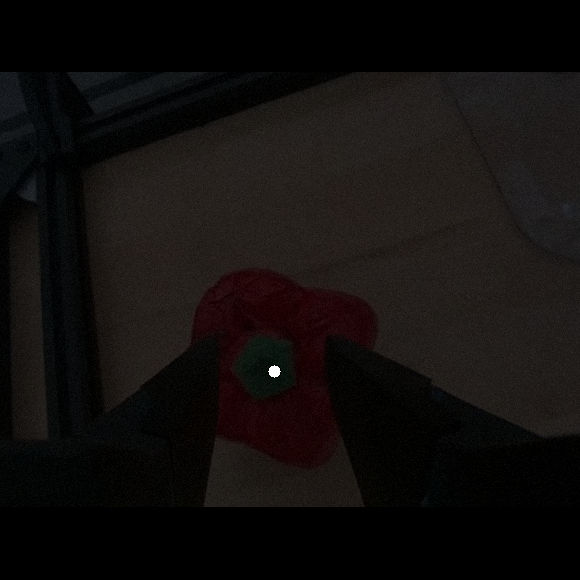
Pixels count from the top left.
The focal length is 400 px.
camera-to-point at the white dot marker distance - 126 millimetres
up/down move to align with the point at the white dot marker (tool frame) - Down by 12 millimetres
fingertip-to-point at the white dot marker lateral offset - Right by 3 millimetres
